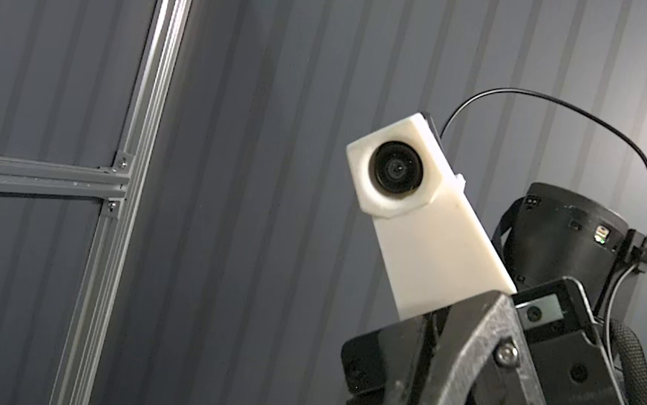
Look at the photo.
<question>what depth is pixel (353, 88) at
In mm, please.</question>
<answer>Around 713 millimetres</answer>
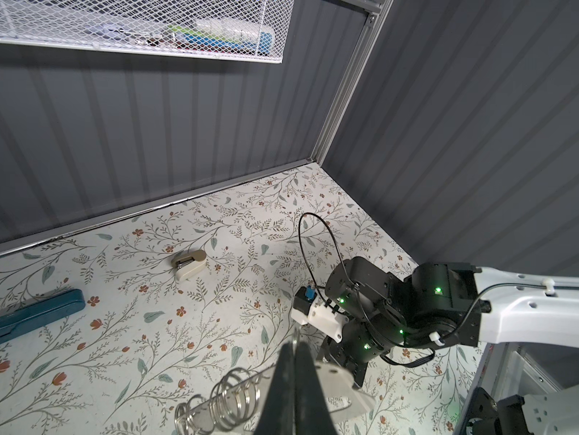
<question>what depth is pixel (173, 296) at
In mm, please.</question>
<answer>Around 468 millimetres</answer>
